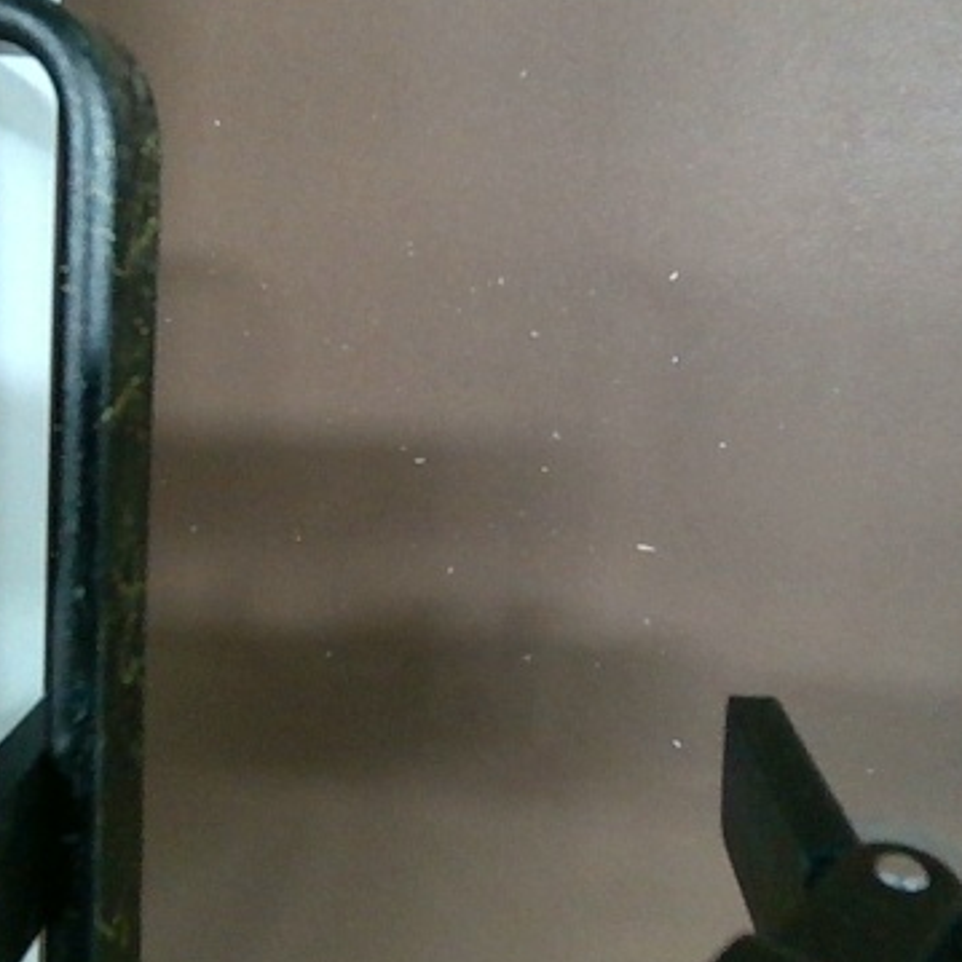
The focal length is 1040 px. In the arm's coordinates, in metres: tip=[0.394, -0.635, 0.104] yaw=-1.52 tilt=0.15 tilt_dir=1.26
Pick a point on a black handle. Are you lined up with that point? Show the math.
Black handle: pixel (103, 462)
Spot straight below the gripper: (505, 580)
Offset right in the image ≈ -0.025 m
Offset up in the image ≈ 0.053 m
Image right, in the arm's axes = (cos(yaw), sin(yaw)) = (cos(-1.52), sin(-1.52)) = (0.051, -0.999)
Image up, in the arm's axes = (-sin(yaw), cos(yaw)) = (0.999, 0.051)
Move = offset right × image right + offset up × image up = -0.025 × (0.051, -0.999) + 0.053 × (0.999, 0.051) = (0.052, 0.028) m
New position = tip + move = (0.394, -0.635) + (0.052, 0.028) = (0.446, -0.607) m
Distance to move = √(0.052² + 0.028²) = 0.059 m
Lined up (within 0.02 m)? 0.059 ≥ 0.02, so no
